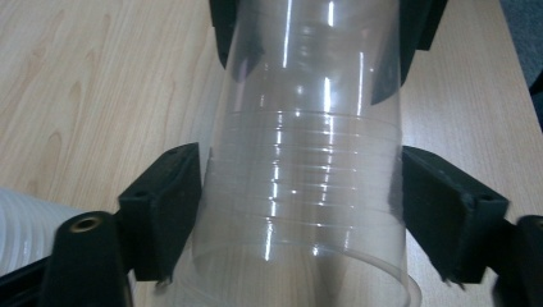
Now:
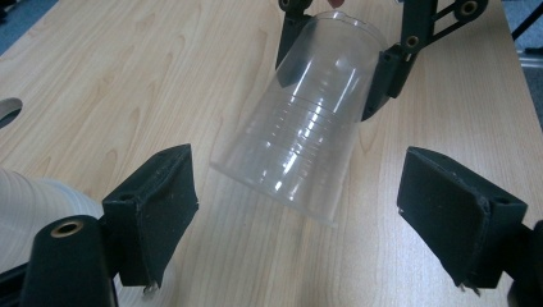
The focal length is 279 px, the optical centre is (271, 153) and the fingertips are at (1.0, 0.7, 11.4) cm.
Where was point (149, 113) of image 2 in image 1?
[91, 85]
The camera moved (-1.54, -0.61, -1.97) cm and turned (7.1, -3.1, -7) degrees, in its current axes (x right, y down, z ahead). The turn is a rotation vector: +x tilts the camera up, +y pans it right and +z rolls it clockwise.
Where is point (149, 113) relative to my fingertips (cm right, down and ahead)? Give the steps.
In image 1: (91, 85)
Lens distortion: small
With the camera's turn undone = (91, 85) rotated by (-7.1, 3.1, 7) degrees = (123, 103)
Parallax in x = 123 - 149 = -26 px
Pixels from centre = 123 - 271 = -148 px
Depth = (focal length × move right - pixels from centre × move ahead) / parallax = (279 × (-1.54) - (-148) × (-1.97)) / (-26) = (-429.66 - 291.56) / (-26) = -721.22 / (-26) = 27.7 cm
Right of the camera ≈ -12.3 cm
Down from the camera ≈ -4.1 cm
From the fingertips = (right, down, depth) - fingertips = (-12.3, -4.1, 27.7) - (1.0, 0.7, 11.4) = (-13.3, -4.8, 16.3) cm
If I closed now, would that point be between the fingertips? no
